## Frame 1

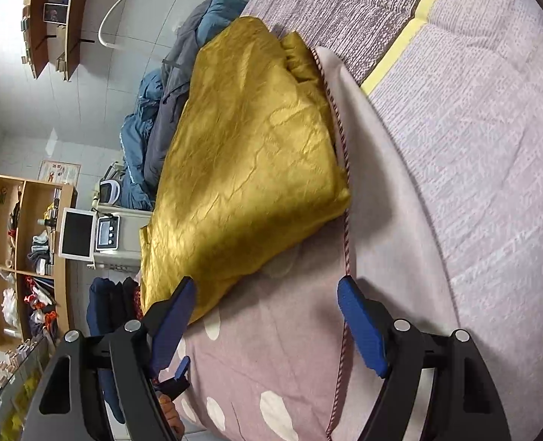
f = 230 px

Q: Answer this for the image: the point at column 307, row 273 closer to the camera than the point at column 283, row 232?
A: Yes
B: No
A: B: No
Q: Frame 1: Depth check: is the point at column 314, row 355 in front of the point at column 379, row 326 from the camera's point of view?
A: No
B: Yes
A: A: No
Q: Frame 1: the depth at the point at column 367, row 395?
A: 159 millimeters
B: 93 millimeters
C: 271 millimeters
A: B: 93 millimeters
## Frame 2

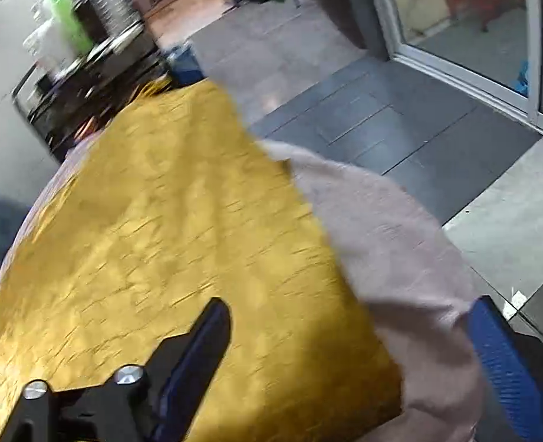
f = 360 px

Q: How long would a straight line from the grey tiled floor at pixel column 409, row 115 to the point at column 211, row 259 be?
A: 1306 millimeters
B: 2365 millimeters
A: A: 1306 millimeters
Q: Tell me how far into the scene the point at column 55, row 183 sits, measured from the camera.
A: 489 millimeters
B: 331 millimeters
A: A: 489 millimeters
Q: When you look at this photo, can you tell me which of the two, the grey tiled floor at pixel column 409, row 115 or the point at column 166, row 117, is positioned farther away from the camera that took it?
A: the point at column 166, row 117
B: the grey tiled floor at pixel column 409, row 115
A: B: the grey tiled floor at pixel column 409, row 115
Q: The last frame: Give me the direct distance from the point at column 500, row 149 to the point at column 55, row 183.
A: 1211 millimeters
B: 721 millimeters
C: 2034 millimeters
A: A: 1211 millimeters
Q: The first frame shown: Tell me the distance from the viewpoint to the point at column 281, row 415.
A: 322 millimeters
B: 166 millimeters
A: B: 166 millimeters
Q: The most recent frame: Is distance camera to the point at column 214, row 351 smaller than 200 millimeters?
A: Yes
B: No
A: A: Yes
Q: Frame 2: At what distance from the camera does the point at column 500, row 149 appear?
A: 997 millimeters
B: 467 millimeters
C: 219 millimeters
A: A: 997 millimeters
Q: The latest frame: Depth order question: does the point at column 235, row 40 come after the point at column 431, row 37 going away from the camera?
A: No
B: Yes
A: B: Yes
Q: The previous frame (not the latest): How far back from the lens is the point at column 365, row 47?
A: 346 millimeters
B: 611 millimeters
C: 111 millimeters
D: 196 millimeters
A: C: 111 millimeters
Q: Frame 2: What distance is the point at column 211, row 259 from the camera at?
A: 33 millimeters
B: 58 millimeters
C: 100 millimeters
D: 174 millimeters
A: D: 174 millimeters
